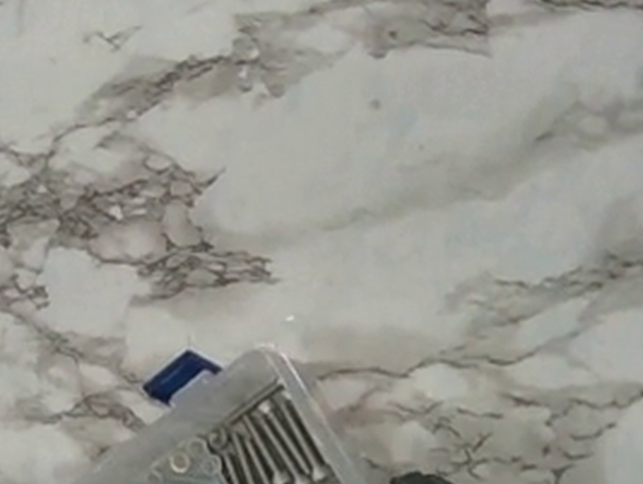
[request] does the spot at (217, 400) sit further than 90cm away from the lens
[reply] no
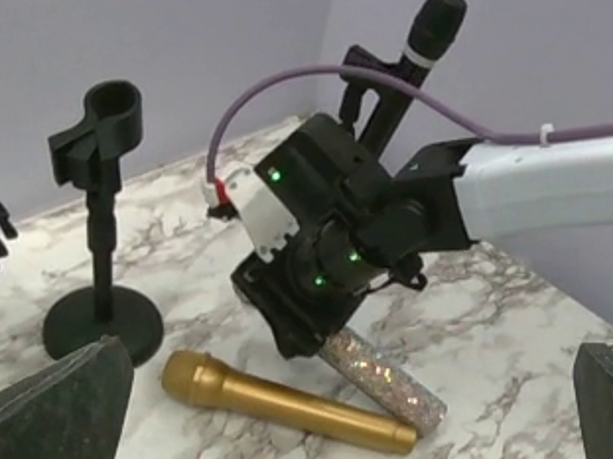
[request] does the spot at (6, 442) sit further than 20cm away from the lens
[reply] no
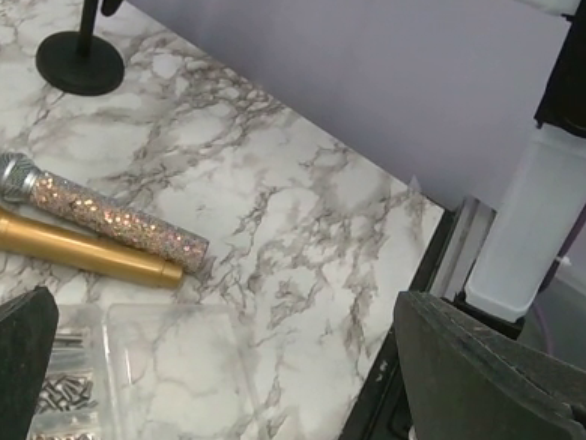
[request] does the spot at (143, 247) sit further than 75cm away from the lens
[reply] no
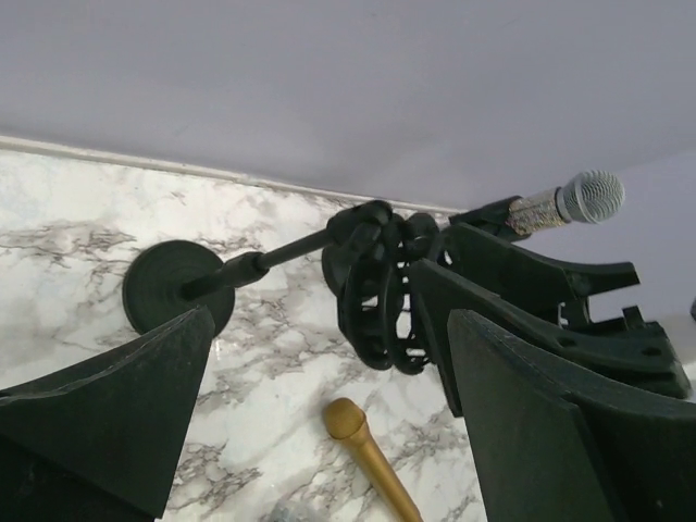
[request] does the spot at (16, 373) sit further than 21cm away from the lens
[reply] yes
